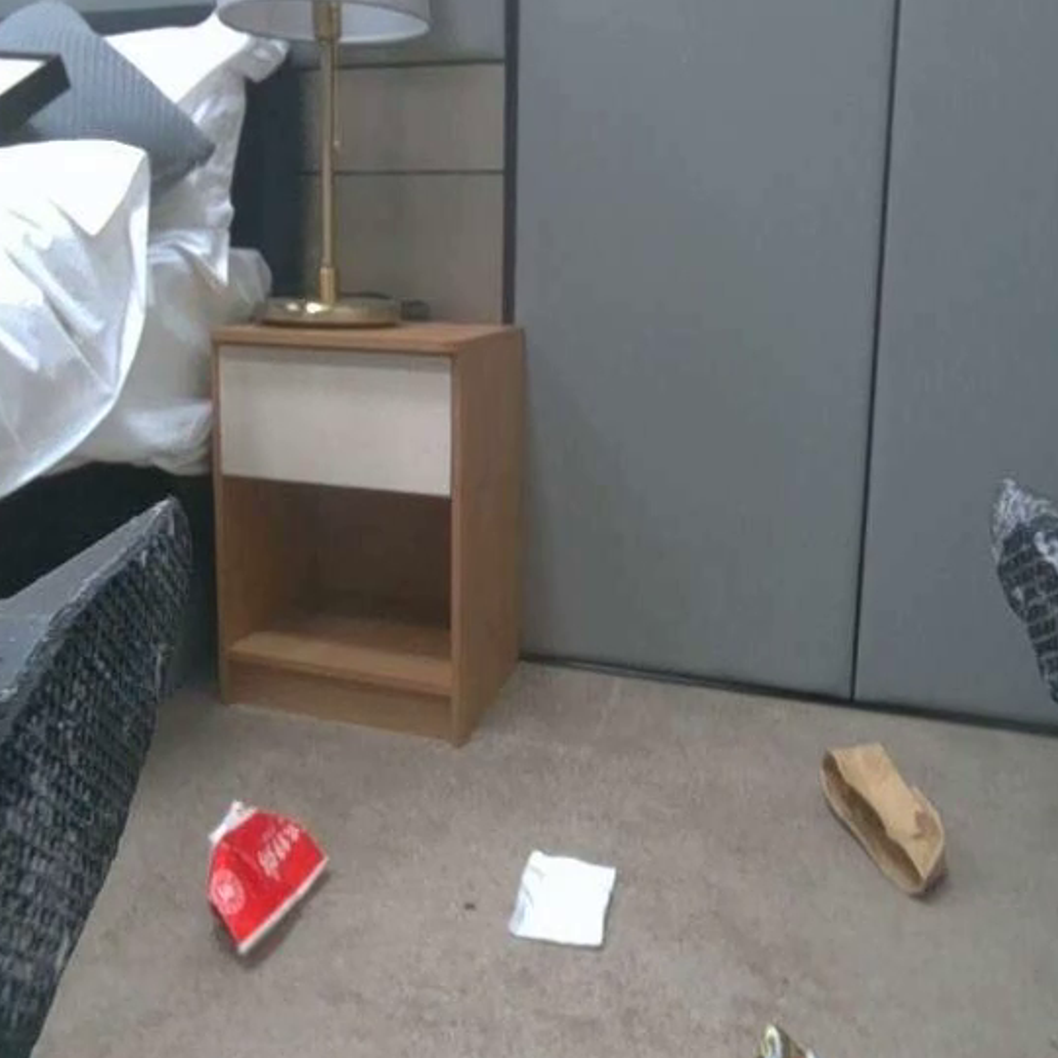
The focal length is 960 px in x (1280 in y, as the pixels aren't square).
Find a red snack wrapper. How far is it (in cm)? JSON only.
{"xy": [264, 859], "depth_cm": 90.8}
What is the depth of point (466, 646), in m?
1.17
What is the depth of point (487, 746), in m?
1.18
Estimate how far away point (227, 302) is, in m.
1.26
